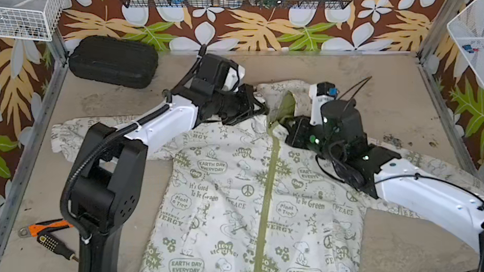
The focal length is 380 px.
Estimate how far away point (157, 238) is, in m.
0.848
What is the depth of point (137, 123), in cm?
57.4
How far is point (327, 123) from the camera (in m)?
0.678
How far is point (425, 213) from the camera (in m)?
0.548
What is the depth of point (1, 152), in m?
0.943
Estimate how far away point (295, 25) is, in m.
1.196
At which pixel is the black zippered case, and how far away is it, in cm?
(130, 64), 113.5 cm
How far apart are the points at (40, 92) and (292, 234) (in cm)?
83.5
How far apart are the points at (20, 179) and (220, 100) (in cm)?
60.6
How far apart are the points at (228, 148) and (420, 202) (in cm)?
52.2
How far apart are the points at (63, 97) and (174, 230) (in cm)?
54.2
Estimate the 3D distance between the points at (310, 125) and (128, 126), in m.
0.382
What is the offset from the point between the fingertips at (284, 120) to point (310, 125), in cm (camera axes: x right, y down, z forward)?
3.9, 0.2, -9.5
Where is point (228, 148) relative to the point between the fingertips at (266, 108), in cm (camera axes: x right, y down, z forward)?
-9.0, 10.9, 6.7
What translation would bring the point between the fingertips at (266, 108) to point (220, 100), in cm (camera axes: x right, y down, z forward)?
-11.1, -2.3, -11.5
